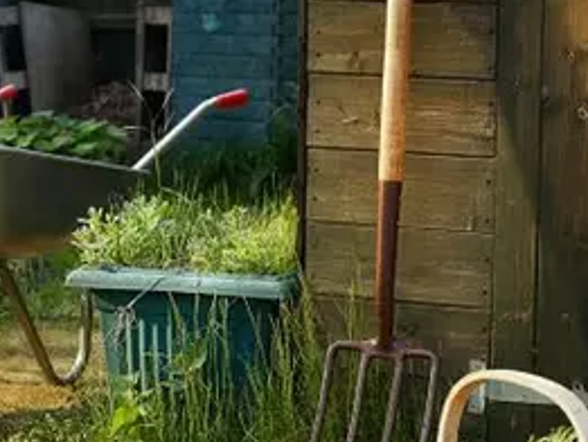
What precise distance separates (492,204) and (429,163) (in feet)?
0.55

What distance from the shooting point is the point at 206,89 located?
29.6 feet

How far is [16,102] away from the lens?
391 inches

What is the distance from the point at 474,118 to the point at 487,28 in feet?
0.64

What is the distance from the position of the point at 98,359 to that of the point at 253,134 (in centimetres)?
315

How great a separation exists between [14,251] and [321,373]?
109cm

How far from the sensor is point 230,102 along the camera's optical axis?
5.15 m

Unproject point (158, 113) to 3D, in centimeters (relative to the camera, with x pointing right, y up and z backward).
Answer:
(-67, 53, -971)

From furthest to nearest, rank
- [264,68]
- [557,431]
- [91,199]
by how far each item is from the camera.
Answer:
[264,68] > [91,199] > [557,431]

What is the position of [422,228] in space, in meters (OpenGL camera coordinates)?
(0.28, -0.02, -4.30)

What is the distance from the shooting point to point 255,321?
14.7 feet

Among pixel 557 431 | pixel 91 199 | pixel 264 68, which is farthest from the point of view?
pixel 264 68

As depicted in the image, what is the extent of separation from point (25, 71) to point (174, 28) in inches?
42.3

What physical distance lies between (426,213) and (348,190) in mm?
201

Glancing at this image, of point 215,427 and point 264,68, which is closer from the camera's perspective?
point 215,427

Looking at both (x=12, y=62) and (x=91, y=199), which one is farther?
(x=12, y=62)

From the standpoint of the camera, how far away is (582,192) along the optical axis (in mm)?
4144

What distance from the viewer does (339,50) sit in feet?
14.3

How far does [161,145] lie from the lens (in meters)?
5.10

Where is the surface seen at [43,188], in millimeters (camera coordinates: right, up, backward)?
(-627, 82, -4885)

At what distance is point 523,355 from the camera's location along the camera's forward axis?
13.9 feet

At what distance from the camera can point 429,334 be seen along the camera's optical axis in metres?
4.33

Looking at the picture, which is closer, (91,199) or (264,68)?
(91,199)
